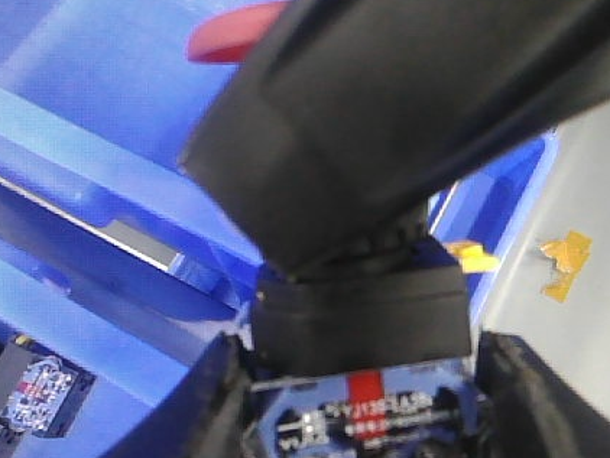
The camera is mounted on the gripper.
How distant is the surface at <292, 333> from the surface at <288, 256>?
~11 mm
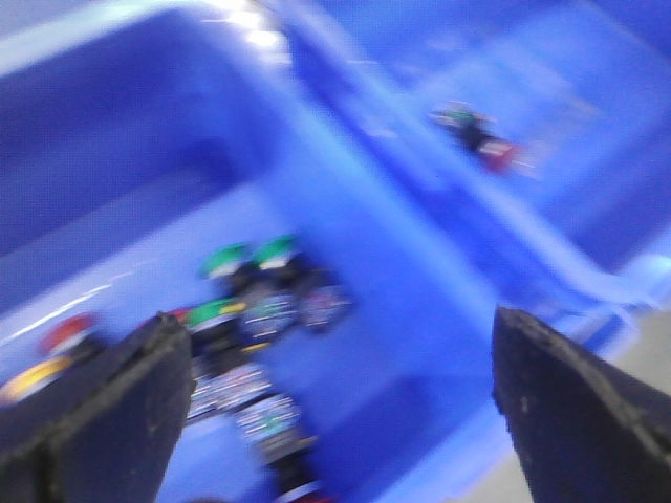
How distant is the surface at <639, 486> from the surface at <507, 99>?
~509 mm
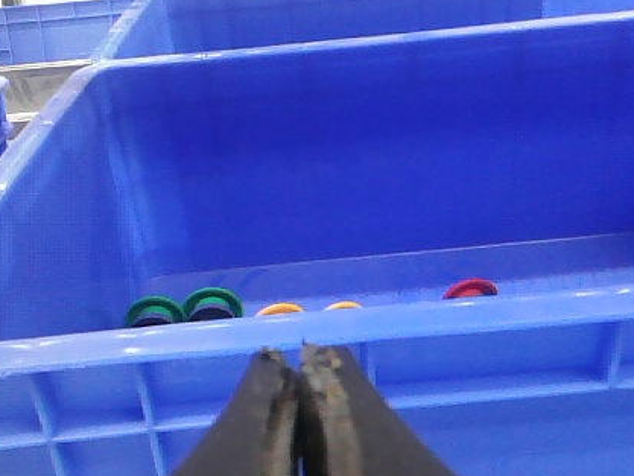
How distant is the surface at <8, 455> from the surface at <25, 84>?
~924 mm
